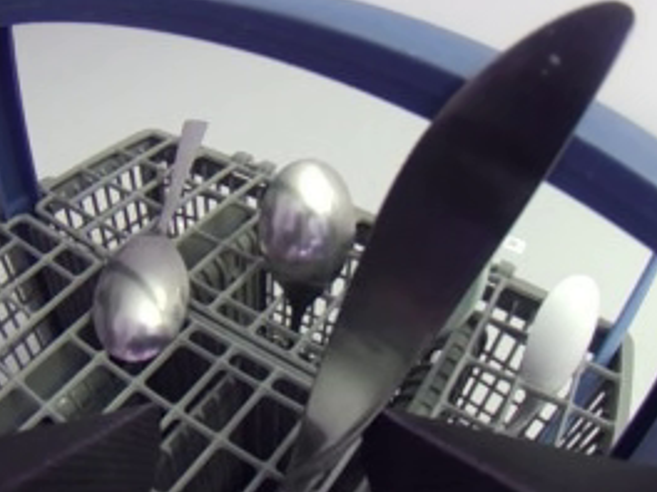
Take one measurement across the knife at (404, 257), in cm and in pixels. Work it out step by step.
Real span: about 1.6 cm
Edges: (370, 234), (462, 297)
Span in the image = sqrt((462 - 370)^2 + (297 - 234)^2) = 112 px
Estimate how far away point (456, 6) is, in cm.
54.8
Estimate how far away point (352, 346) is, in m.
0.092
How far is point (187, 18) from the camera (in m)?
0.091
